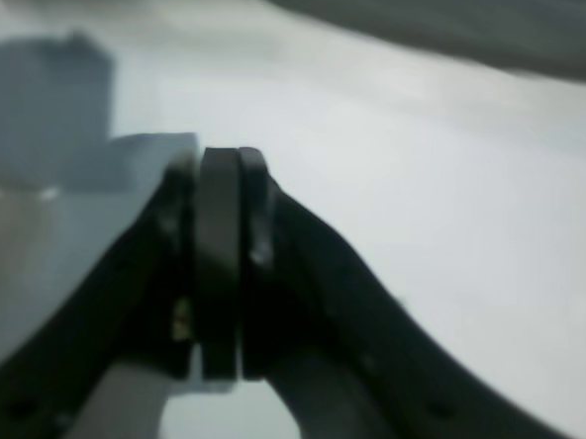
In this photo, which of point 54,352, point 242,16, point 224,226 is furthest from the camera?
point 242,16

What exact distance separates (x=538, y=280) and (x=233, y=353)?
0.383 ft

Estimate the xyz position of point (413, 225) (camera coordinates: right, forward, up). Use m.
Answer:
(0.035, 0.163, -0.002)

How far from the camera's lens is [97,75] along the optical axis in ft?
0.478

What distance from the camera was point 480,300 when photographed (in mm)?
171

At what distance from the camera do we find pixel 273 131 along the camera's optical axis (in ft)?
0.502

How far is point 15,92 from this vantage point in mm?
145

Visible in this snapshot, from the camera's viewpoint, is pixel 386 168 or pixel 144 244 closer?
pixel 144 244

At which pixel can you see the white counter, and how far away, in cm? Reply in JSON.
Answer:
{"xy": [570, 278], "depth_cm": 17.1}

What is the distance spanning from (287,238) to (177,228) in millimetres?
19

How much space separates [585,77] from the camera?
155 mm

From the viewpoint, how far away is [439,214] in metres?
0.163

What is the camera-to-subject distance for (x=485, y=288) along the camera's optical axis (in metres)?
0.170

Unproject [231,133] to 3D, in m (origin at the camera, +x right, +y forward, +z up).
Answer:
(-0.018, 0.152, 0.024)

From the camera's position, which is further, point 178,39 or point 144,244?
point 178,39

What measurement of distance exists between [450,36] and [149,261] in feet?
0.352

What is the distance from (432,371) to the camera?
0.065 m

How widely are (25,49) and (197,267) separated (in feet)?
0.314
